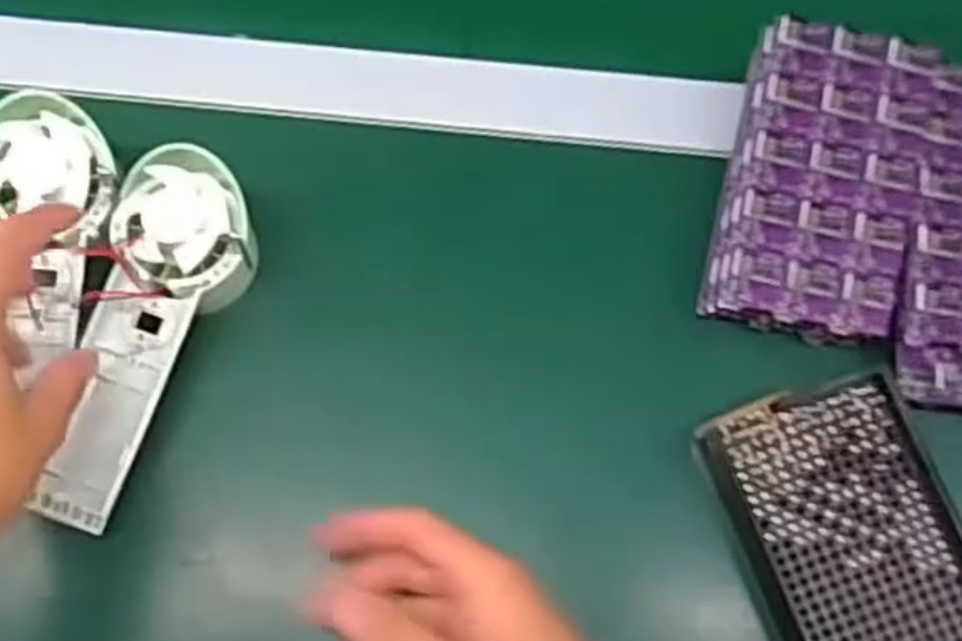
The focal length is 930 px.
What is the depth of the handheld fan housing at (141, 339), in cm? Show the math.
Opposite edges: (212, 152), (86, 534)
Real size ~ 18.4 cm
Size in the image = sqrt((212 - 86)**2 + (534 - 152)**2) = 402 px
Distance = focal length * real size / size in the image = 930 * 18.4 / 402 = 42.6 cm
